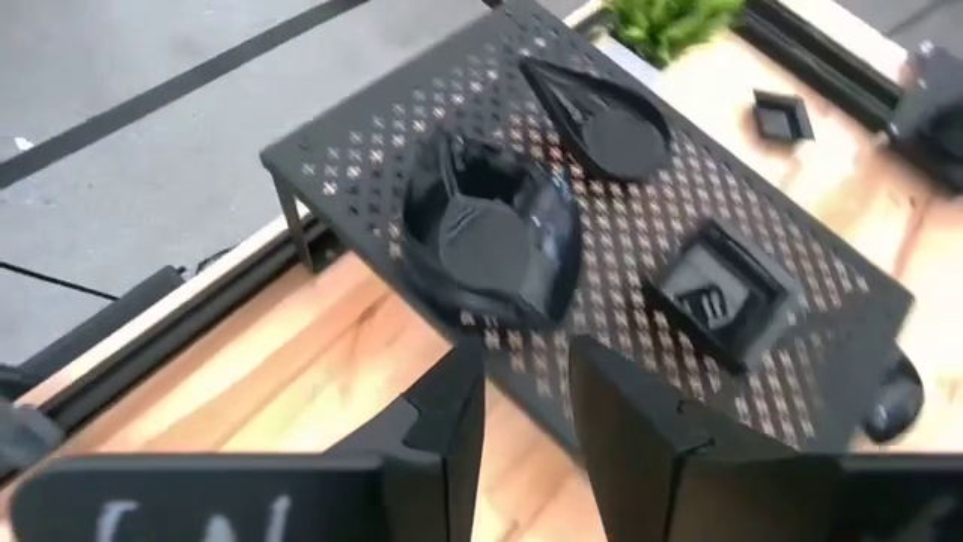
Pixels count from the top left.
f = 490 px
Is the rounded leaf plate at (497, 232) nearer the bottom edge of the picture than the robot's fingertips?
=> No.
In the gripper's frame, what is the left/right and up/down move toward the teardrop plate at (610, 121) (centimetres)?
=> In the end effector's frame, pointing the fingers straight at the teardrop plate at (610, 121) calls for a shift of 5.8 cm to the right and 4.4 cm up.
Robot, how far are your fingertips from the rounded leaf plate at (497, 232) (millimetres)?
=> The rounded leaf plate at (497, 232) is 137 mm away.
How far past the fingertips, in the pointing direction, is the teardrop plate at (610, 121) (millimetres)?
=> About 187 mm, forward only.
